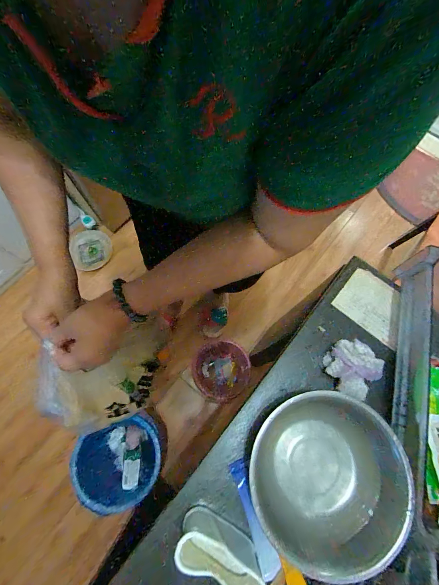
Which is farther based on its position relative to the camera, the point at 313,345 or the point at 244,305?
the point at 244,305

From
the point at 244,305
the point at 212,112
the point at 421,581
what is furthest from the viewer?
the point at 244,305

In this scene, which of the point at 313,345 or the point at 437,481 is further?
the point at 313,345

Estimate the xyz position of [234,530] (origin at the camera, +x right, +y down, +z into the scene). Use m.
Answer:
(0.021, 0.343, 0.391)

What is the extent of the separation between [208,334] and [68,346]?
0.874m

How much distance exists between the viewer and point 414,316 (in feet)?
1.446

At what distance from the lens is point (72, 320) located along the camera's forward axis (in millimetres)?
385

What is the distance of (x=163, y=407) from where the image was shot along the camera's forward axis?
1.126 m

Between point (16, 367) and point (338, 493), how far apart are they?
1455mm

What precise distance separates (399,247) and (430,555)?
1302 millimetres

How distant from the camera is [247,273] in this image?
1.104 feet

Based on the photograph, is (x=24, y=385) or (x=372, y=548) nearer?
(x=372, y=548)

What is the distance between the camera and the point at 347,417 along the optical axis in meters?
0.413

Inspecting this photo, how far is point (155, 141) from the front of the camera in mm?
317

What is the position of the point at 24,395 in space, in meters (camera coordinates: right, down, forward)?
(-0.900, 0.475, 1.253)

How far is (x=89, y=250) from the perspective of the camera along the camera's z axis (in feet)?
1.328

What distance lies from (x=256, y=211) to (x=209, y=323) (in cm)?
95.5

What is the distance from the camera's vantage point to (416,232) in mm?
1302

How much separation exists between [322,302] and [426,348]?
173 mm

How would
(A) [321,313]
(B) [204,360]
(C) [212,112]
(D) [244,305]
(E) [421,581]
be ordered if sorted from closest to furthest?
(C) [212,112] → (E) [421,581] → (A) [321,313] → (B) [204,360] → (D) [244,305]

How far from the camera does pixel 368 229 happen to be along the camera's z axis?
1.543m

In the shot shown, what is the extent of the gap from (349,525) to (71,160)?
60.0 centimetres

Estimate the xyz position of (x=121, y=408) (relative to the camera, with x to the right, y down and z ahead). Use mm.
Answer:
(-187, 222, 523)
